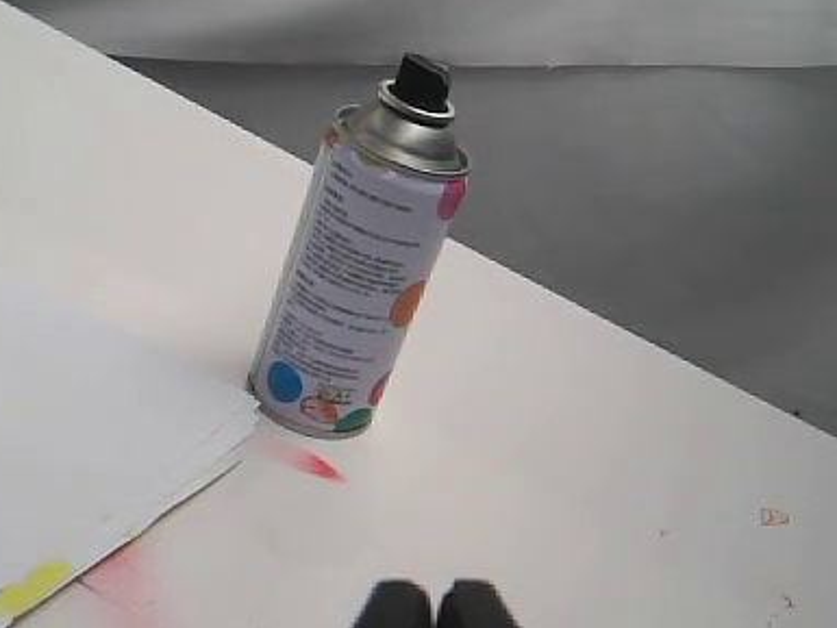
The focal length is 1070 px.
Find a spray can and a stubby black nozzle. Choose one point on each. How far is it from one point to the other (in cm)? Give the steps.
Spray can: at (388, 187), depth ≈ 33.4 cm
Stubby black nozzle: at (422, 79), depth ≈ 32.8 cm
Difference across the image ≈ 3.3 cm
Depth difference = 33.4 − 32.8 = 0.6 cm
Distance = √(difference across the image² + depth difference²) = √(3.3² + 0.6²) = 3.4 cm
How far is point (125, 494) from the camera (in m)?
0.401
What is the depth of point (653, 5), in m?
0.876
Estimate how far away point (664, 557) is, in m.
0.493
